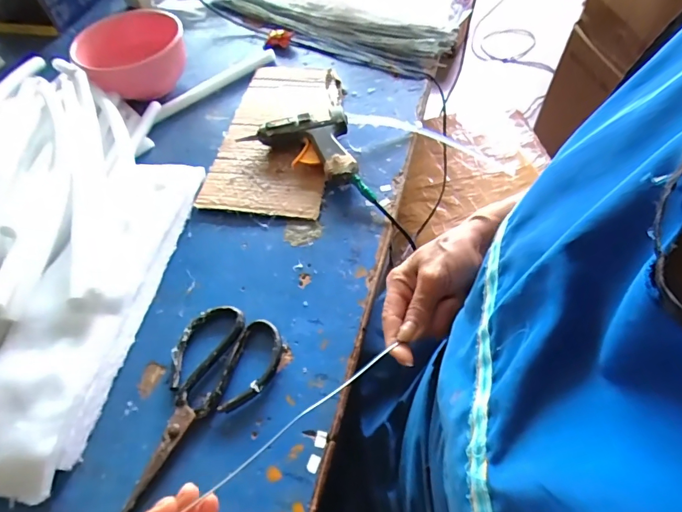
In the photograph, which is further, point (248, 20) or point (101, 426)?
point (248, 20)

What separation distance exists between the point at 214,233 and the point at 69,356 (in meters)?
0.182

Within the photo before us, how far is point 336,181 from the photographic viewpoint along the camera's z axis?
0.476 m

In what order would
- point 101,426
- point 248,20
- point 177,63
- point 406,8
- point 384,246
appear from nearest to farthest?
point 101,426
point 384,246
point 177,63
point 248,20
point 406,8

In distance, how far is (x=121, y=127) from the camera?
50.7 centimetres

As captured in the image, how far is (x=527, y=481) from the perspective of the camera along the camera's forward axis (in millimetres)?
166

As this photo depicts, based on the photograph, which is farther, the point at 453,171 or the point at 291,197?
the point at 453,171

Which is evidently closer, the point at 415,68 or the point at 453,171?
the point at 415,68

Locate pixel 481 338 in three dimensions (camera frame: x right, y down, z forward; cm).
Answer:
(8.0, 4.7, 23.6)

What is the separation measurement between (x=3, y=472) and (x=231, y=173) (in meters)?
0.352

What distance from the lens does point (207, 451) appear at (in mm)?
345

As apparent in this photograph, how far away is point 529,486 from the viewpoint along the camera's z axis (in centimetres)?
16.4

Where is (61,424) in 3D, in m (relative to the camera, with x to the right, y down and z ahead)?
(-0.224, 0.136, 0.337)

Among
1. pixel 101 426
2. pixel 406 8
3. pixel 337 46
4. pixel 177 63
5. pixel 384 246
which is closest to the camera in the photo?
pixel 101 426

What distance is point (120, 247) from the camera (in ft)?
1.416

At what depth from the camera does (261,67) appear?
2.057 feet

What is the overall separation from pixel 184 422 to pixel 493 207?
0.327 metres

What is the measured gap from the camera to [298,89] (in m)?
0.596

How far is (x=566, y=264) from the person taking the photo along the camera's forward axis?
0.612 ft

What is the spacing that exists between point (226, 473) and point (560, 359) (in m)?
0.273

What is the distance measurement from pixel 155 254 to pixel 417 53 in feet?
1.508

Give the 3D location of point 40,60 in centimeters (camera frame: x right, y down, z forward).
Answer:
(-45.3, -29.4, 63.5)

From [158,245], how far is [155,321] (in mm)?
80
